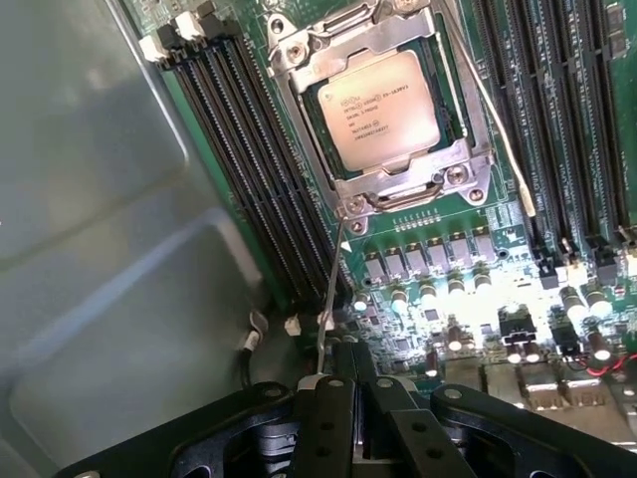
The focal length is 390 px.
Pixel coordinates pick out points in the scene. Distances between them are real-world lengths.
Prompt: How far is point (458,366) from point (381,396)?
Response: 12.6 centimeters

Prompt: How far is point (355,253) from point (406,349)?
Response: 6.5 centimeters

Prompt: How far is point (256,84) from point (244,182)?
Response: 4.8 centimeters

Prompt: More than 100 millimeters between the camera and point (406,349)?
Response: yep

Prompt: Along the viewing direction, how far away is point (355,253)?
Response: 19.9 centimeters

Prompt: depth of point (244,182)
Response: 19.5 centimeters

